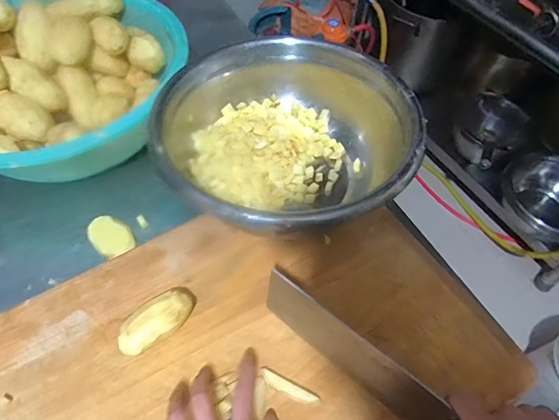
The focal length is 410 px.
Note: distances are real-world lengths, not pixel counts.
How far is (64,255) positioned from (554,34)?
1.145 metres

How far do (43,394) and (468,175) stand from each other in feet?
4.590

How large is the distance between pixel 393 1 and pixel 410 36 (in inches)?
5.27

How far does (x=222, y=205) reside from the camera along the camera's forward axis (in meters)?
0.414

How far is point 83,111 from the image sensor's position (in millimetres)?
616

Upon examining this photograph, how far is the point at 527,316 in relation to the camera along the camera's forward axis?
1498 mm

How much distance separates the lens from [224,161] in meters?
0.560

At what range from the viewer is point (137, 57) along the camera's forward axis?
645mm

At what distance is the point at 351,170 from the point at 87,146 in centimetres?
35.3

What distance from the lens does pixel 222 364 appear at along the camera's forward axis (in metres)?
0.444

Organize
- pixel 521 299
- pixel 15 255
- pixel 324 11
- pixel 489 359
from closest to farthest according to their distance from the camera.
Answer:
pixel 489 359 → pixel 15 255 → pixel 324 11 → pixel 521 299

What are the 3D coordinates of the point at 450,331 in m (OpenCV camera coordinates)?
(0.196, 0.140, 0.467)

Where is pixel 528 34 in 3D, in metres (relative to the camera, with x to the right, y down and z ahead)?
(0.579, -0.409, 0.945)

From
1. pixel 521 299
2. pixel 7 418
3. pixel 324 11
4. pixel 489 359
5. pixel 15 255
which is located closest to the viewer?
pixel 7 418

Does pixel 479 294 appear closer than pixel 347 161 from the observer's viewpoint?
No

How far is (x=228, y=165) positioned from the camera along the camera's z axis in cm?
55.7

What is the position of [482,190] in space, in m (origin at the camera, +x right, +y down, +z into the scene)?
(0.704, -0.067, 1.408)

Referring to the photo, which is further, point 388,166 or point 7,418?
point 388,166

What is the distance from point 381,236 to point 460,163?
1.070 metres

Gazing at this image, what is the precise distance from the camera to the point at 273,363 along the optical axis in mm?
450

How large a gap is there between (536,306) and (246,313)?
1432mm

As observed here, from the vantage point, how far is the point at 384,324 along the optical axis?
1.541 ft

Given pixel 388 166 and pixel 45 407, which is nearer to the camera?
pixel 45 407
